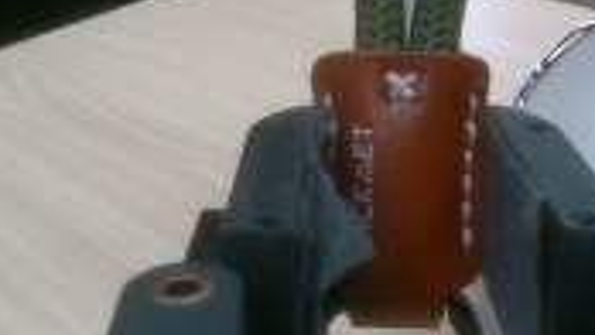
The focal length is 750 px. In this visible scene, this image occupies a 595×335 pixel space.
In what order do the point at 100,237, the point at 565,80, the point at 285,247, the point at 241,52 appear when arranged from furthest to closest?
the point at 241,52, the point at 100,237, the point at 565,80, the point at 285,247

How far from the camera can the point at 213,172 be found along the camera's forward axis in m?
0.369

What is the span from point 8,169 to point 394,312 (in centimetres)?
33.3

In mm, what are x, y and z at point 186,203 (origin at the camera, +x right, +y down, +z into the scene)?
(-51, 16, 349)

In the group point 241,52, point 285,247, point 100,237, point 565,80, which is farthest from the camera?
point 241,52

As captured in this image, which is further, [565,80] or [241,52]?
[241,52]

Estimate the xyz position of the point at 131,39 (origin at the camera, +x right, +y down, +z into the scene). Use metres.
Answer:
(-0.111, -0.087, 0.502)

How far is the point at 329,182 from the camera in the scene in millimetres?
81

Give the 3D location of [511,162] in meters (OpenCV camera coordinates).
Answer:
(0.023, -0.001, 0.080)

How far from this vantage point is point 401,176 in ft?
0.262

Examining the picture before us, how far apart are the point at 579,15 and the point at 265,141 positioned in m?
0.472

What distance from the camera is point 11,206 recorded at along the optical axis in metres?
0.353

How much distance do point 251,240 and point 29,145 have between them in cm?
35.6

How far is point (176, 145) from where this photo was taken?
0.390 m

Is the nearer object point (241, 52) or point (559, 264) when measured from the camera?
point (559, 264)

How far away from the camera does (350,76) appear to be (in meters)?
0.079

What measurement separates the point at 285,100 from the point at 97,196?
4.76 inches

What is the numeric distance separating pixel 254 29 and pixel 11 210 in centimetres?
22.0

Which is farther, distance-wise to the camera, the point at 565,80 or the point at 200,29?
the point at 200,29

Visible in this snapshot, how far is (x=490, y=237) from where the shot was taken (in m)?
0.085

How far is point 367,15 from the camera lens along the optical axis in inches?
3.19

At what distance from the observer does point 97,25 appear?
0.523 metres
